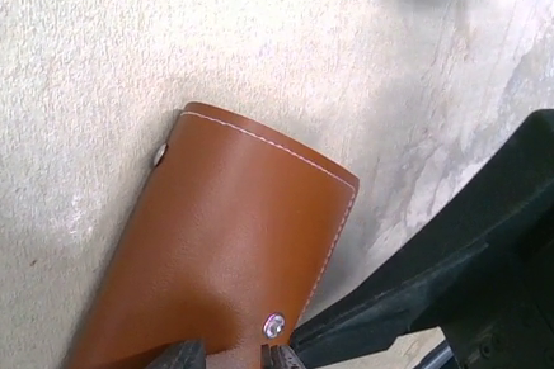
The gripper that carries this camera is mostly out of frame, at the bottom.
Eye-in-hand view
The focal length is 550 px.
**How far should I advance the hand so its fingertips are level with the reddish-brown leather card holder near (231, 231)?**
2.3 cm.

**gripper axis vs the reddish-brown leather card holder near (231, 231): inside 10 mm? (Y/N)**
N.

